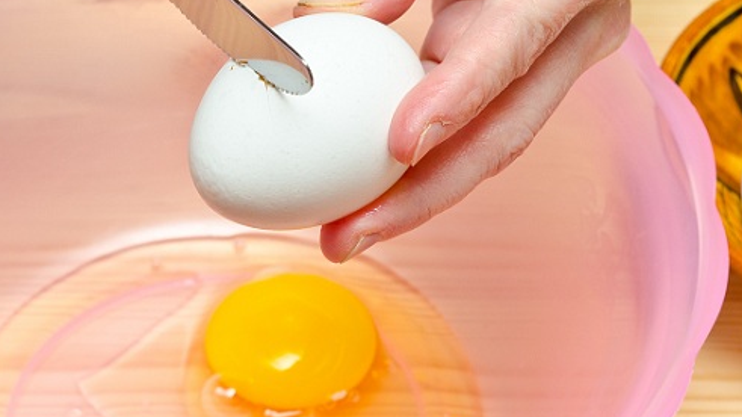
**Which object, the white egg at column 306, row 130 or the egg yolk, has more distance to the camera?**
the egg yolk

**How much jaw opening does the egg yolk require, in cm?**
roughly 3.6 cm

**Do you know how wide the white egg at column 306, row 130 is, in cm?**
roughly 4.1 cm

